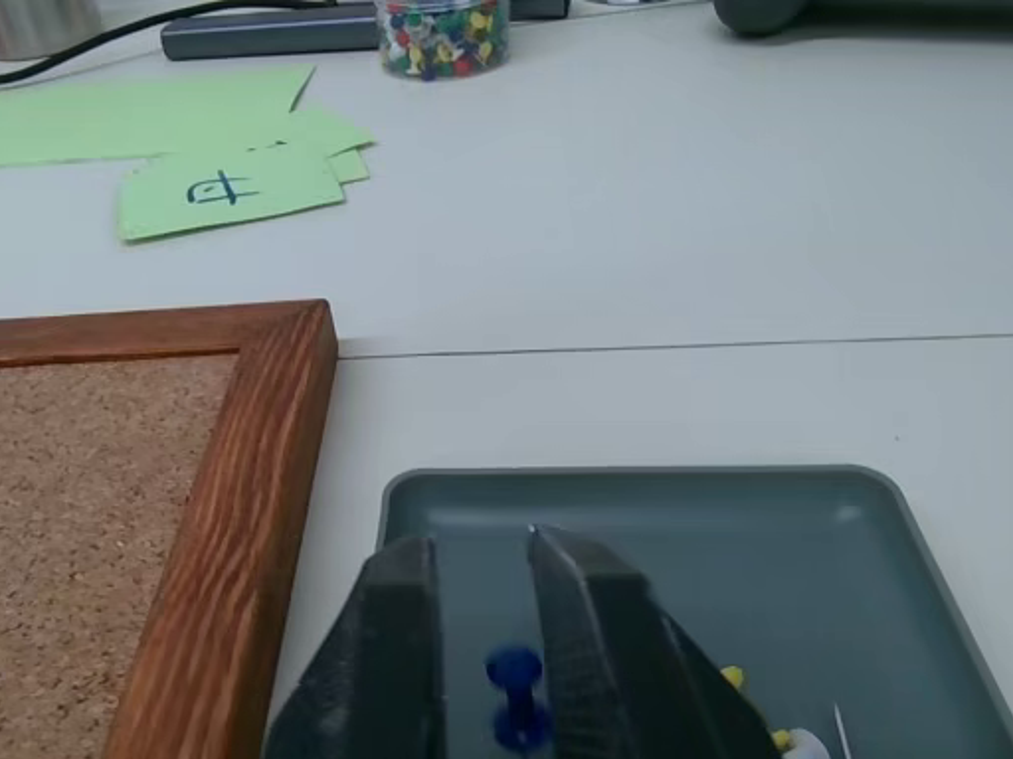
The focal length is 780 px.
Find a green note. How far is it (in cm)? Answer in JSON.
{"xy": [183, 192], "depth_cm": 28.1}
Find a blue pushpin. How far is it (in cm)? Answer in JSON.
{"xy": [525, 722], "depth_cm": 11.9}
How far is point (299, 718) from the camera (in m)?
0.067
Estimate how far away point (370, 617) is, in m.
0.075
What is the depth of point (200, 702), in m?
0.114
